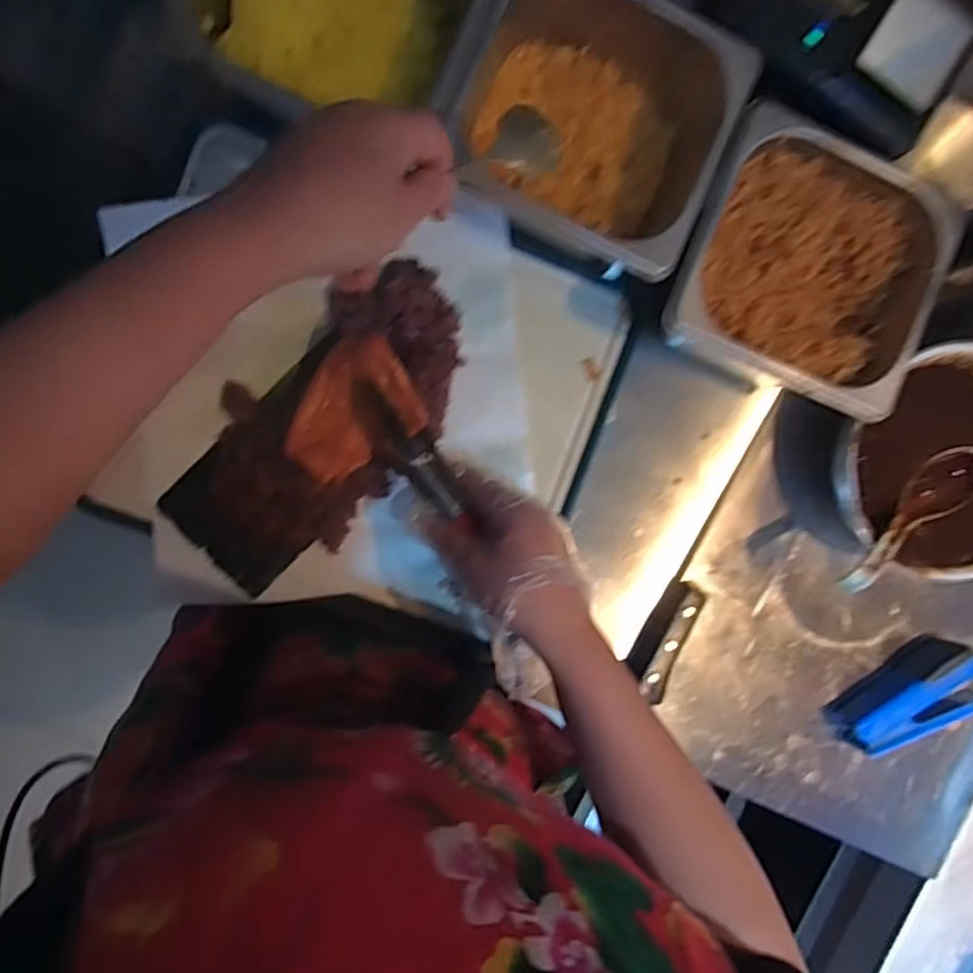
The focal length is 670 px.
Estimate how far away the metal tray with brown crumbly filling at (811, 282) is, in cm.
48.0
